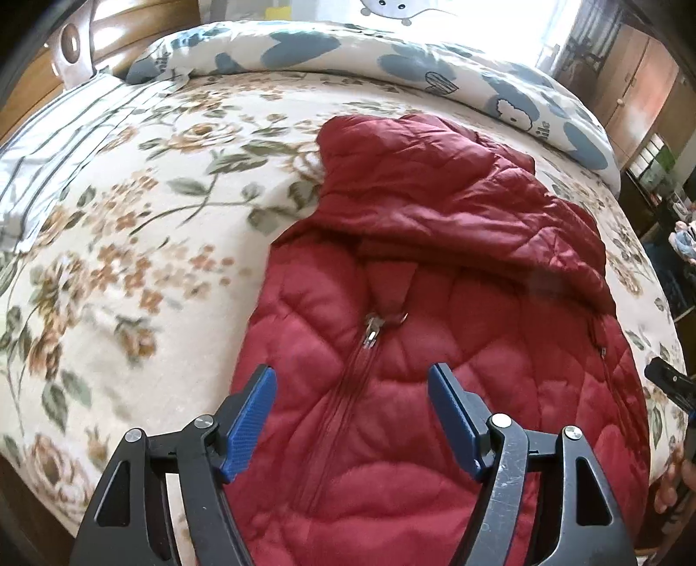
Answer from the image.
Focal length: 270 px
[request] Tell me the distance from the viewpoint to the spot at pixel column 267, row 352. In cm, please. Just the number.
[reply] 16.5
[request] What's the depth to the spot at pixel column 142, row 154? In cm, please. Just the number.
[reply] 33.3
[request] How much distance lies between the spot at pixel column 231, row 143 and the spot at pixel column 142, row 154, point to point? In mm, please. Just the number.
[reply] 183
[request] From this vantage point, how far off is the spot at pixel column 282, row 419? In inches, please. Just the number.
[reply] 5.8
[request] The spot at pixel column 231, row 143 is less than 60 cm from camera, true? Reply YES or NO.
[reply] YES
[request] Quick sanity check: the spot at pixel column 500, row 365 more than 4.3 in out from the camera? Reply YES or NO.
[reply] YES
